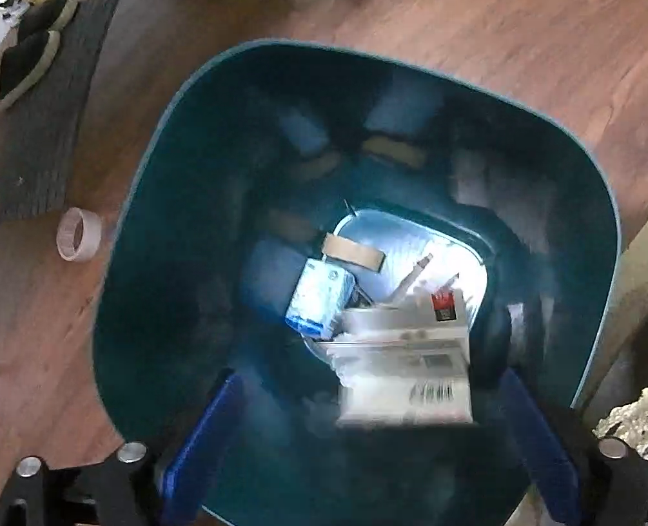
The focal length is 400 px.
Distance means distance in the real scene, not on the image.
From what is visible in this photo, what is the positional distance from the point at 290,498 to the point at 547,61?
53.3cm

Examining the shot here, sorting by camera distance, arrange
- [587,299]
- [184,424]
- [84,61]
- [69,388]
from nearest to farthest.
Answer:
[184,424] < [587,299] < [69,388] < [84,61]

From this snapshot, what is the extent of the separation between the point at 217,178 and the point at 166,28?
54.7cm

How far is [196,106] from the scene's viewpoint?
7.74 inches

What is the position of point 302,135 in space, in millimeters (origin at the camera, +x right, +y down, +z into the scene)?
(-16, -90, 269)

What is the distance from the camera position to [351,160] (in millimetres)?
330

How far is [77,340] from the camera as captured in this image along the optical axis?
22.46 inches

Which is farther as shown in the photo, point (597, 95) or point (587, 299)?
point (597, 95)

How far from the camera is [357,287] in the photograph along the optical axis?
1.369 feet

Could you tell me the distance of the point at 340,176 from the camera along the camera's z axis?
14.48 inches

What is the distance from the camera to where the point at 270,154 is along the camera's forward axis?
27.7 centimetres

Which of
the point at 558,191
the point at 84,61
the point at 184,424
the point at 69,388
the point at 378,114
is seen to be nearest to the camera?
the point at 184,424

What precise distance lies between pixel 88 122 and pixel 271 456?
68.1 centimetres

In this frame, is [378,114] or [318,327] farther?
[318,327]

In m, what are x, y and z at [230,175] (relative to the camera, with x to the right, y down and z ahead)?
(-0.064, -0.058, 0.257)

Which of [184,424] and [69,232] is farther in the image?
[69,232]

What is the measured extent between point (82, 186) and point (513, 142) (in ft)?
2.234

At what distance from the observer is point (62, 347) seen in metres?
0.584

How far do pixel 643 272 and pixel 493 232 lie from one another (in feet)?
0.668

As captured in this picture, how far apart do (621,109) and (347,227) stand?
0.383 metres

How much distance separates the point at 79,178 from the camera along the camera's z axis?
60.4 cm

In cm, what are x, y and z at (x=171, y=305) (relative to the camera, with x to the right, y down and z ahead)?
(-10.1, 2.8, 24.8)

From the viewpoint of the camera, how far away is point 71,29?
0.701m
